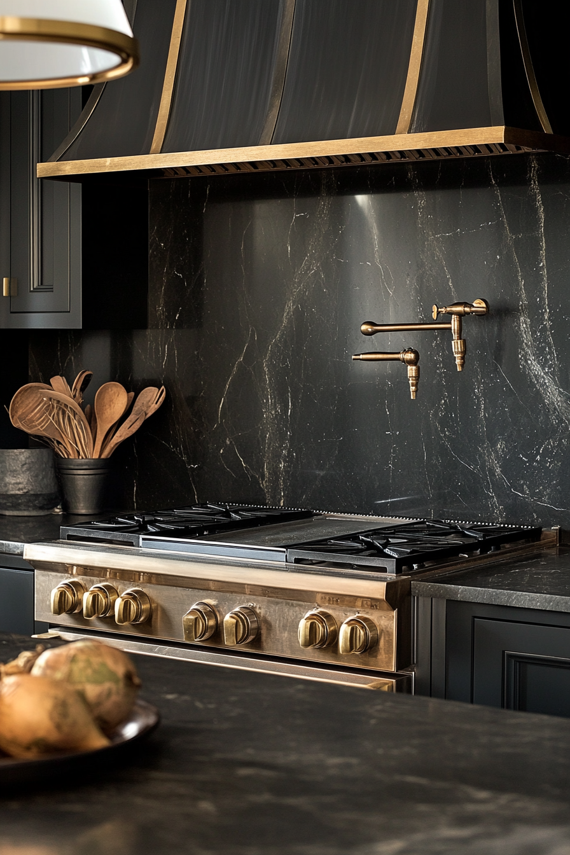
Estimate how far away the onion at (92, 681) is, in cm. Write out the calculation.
Edge pixels: (44, 650), (127, 715)
Actual size parallel to the image plane: about 9.3 cm
Size in pixels = sqrt((127 - 44)^2 + (715 - 650)^2) = 105 px
Focal length: about 1070 px
Depth = focal length * actual size / size in pixels = 1070 * 9.3 / 105 = 94.8 cm
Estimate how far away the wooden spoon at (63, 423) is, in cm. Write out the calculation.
Edge pixels: (65, 394), (65, 457)
Actual size parallel to the image plane: about 18.9 cm
Size in pixels = 457 - 394 = 63 px
Depth = focal length * actual size / size in pixels = 1070 * 18.9 / 63 = 321.0 cm
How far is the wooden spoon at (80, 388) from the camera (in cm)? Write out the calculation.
Edge pixels: (89, 370), (76, 403)
Actual size parallel to the image plane: about 10.6 cm
Size in pixels = sqrt((89 - 76)^2 + (403 - 370)^2) = 35 px
Depth = focal length * actual size / size in pixels = 1070 * 10.6 / 35 = 324.1 cm
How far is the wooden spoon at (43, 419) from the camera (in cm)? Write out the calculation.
Edge pixels: (21, 387), (67, 456)
Actual size parallel to the image plane: about 25.1 cm
Size in pixels = sqrt((67 - 21)^2 + (456 - 387)^2) = 83 px
Depth = focal length * actual size / size in pixels = 1070 * 25.1 / 83 = 323.6 cm
